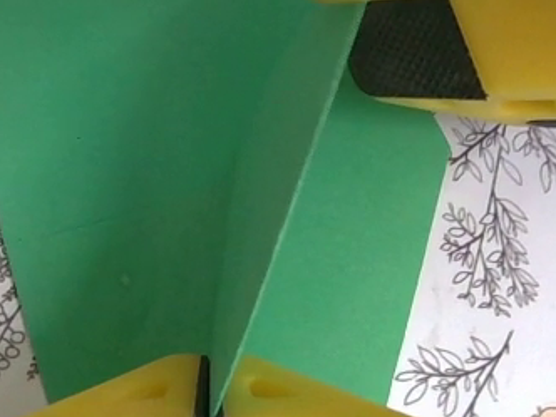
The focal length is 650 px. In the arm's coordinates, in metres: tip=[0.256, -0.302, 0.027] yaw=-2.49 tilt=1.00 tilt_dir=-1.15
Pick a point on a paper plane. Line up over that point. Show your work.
Paper plane: at (143, 113)
Where the gripper would land: (182, 396)
Offset right in the picture ≈ -0.009 m
Offset up in the picture ≈ 0.049 m
Picture right, in the arm's axes = (cos(yaw), sin(yaw)) = (cos(-2.49), sin(-2.49)) = (-0.795, -0.606)
Picture up, in the arm's axes = (-sin(yaw), cos(yaw)) = (0.606, -0.795)
Move = offset right × picture right + offset up × picture up = -0.009 × (-0.795, -0.606) + 0.049 × (0.606, -0.795) = (0.037, -0.034) m
New position = tip + move = (0.256, -0.302) + (0.037, -0.034) = (0.293, -0.336) m
Distance to move = √(0.037² + (-0.034)²) = 0.050 m
Lined up to begin with (within 0.02 m)? 0.050 ≥ 0.02, so no
